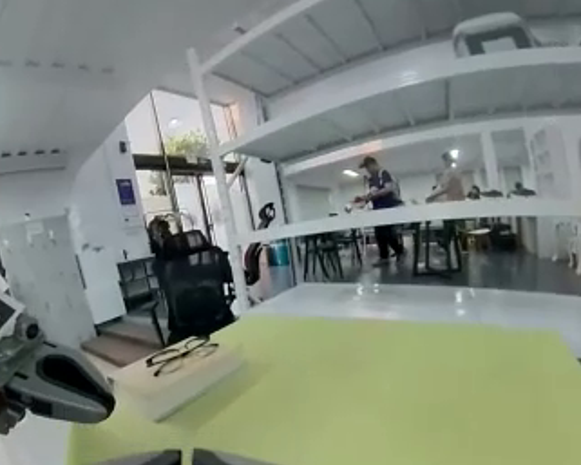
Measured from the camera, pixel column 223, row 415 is 1.1 feet away.
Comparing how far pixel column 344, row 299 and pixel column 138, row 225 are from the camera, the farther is pixel column 138, row 225.
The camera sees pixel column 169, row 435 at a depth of 0.9 feet.
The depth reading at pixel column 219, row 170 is 4.2 feet.
